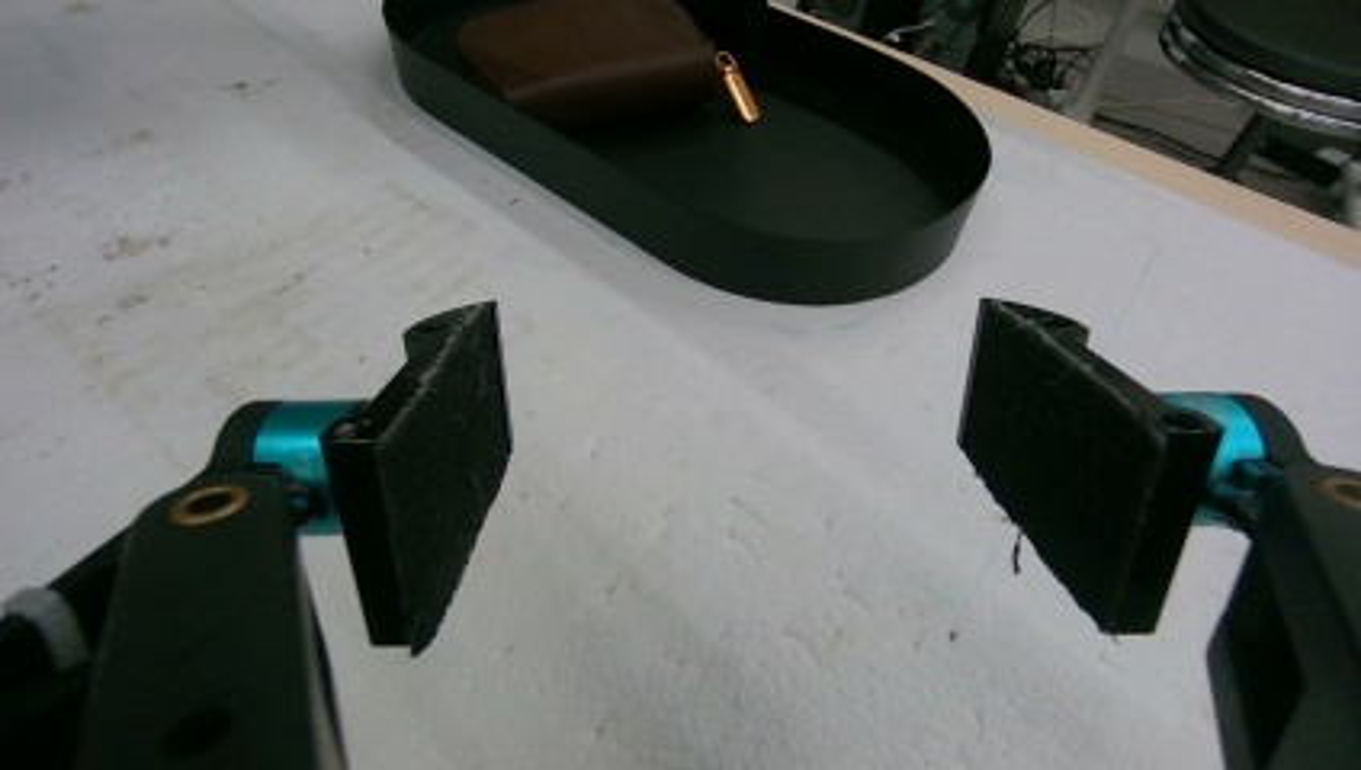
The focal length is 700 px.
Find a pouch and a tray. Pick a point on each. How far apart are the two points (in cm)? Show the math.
Pouch: pixel (585, 52), depth ≈ 29.6 cm
Tray: pixel (836, 200), depth ≈ 29.3 cm
Gap across the image ≈ 12.4 cm
Depth gap = 29.6 - 29.3 = 0.3 cm
Straight-line distance = √(gap across the image² + depth gap²) = √(12.4² + 0.3²) = 12.4 cm
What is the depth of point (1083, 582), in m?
0.09
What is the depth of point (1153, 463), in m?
0.07
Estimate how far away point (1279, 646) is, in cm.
6.3
